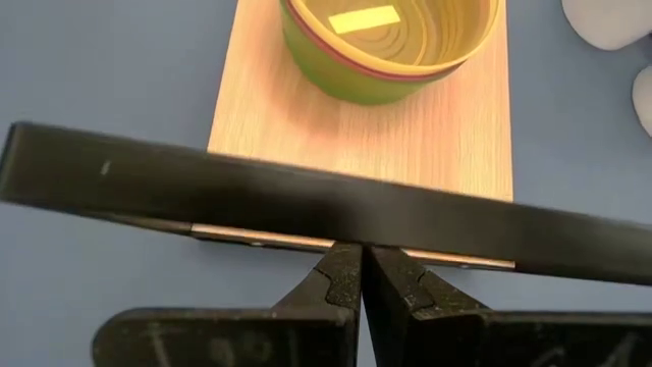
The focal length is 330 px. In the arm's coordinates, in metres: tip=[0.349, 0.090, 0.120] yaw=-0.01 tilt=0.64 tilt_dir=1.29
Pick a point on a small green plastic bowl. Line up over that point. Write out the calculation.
Small green plastic bowl: at (357, 85)
Going straight down, the gripper lands at: (304, 261)
Offset right in the image ≈ 0.016 m
Offset up in the image ≈ 0.095 m
Image right, in the arm's axes = (cos(yaw), sin(yaw)) = (cos(-0.01), sin(-0.01)) = (1.000, -0.010)
Image up, in the arm's axes = (-sin(yaw), cos(yaw)) = (0.010, 1.000)
Move = offset right · image right + offset up · image up = 0.016 · (1.000, -0.010) + 0.095 · (0.010, 1.000) = (0.017, 0.095) m
Target = tip + move = (0.349, 0.090) + (0.017, 0.095) = (0.366, 0.185) m
Distance to move = √(0.017² + 0.095²) = 0.097 m
Lined up to begin with (within 0.02 m)? 0.097 ≥ 0.02, so no
